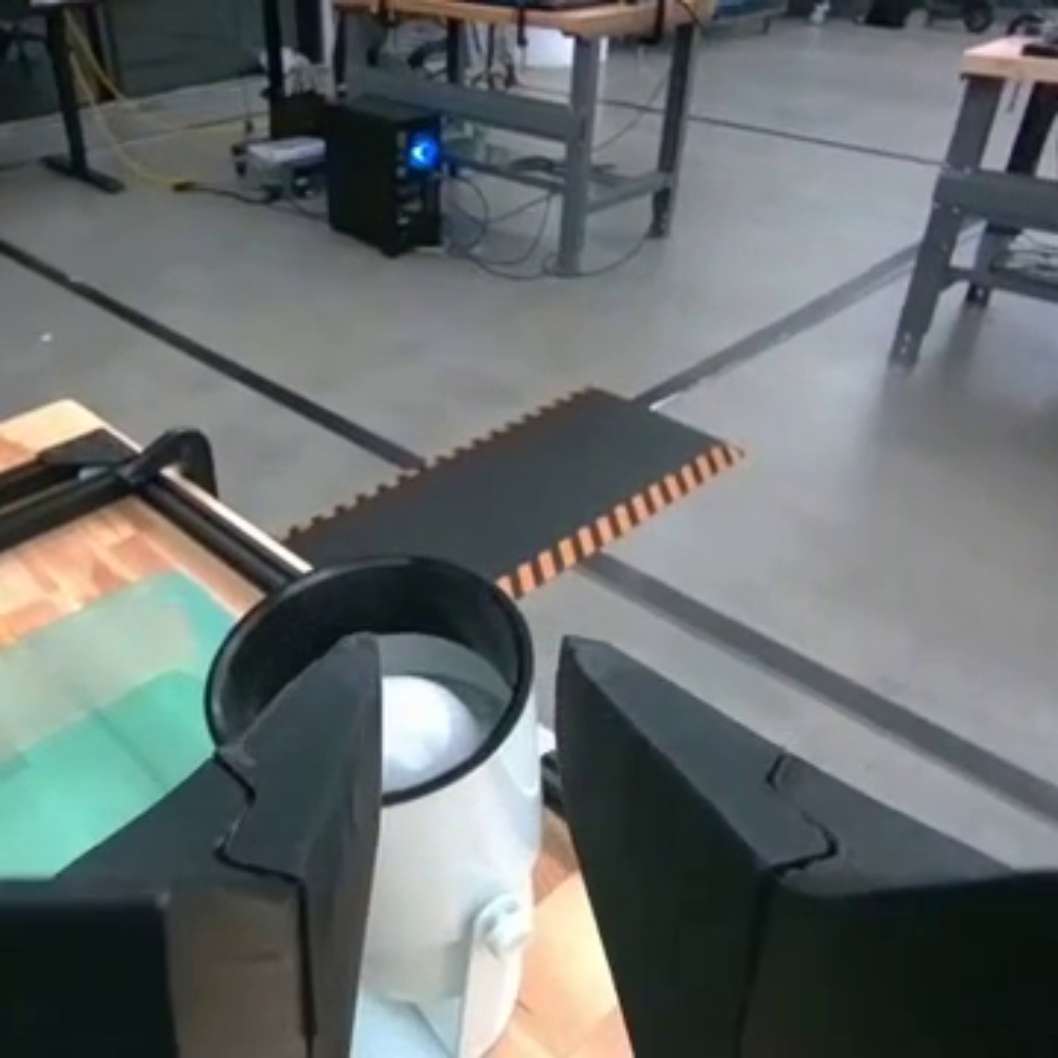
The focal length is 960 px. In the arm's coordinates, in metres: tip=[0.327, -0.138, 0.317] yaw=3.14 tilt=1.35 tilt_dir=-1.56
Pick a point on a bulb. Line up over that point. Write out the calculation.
Bulb: pixel (430, 724)
Where the gripper would land: below the image
Error right in the image: about -0.009 m
Error up in the image: about 0.137 m
Image right, in the arm's axes = (cos(yaw), sin(yaw)) = (cos(3.14), sin(3.14)) = (-1.000, 0.002)
Image up, in the arm's axes = (-sin(yaw), cos(yaw)) = (-0.002, -1.000)
Move = error right * image right + error up * image up = -0.009 * (-1.000, 0.002) + 0.137 * (-0.002, -1.000) = (0.009, -0.137) m
Goal = tip + move = (0.327, -0.138) + (0.009, -0.137) = (0.336, -0.275) m
Length of the move = sqrt(0.009^2 + (-0.137)^2) = 0.137 m
Already lined up (within 0.02 m)? 0.137 >= 0.02, so no
